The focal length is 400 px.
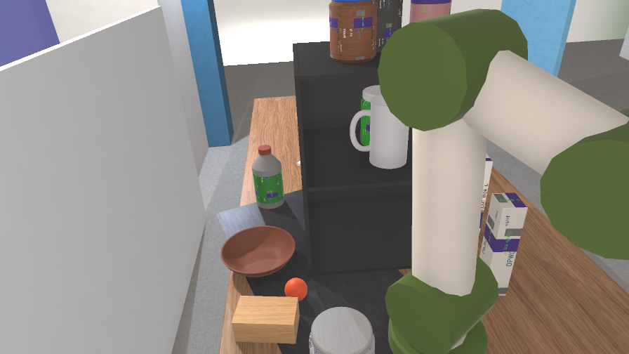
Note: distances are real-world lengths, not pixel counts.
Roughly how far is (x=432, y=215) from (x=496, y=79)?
0.564ft

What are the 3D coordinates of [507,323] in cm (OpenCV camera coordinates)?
(30.9, 23.5, 63.8)

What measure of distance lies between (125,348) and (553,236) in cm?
102.8

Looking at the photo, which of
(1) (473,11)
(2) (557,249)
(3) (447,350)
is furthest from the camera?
(2) (557,249)

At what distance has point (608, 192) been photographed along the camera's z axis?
1.078ft

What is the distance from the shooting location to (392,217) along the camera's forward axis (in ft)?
2.937

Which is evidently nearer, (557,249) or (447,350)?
(447,350)

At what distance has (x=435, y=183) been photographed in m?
0.452

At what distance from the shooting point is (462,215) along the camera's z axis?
0.463m

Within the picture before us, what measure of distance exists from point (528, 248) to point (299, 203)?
50.5cm

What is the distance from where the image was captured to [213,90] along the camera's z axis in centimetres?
261.5

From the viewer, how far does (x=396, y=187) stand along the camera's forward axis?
971 millimetres

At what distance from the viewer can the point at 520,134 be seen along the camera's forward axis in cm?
37.2

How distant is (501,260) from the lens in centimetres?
65.1

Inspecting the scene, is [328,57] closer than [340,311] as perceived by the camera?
No

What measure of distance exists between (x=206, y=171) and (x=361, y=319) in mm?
2086

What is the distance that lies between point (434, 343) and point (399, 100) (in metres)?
0.322

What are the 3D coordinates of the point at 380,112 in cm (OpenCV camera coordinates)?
(10.9, -10.8, 66.2)

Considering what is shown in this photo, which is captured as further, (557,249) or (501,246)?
(557,249)

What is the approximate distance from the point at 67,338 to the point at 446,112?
0.793 meters

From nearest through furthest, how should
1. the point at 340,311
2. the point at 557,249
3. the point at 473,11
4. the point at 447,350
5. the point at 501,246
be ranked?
the point at 473,11 < the point at 447,350 < the point at 340,311 < the point at 501,246 < the point at 557,249

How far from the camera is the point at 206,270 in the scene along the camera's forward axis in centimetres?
168.1

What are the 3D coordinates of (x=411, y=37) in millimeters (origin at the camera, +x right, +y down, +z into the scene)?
(94, -136, 389)
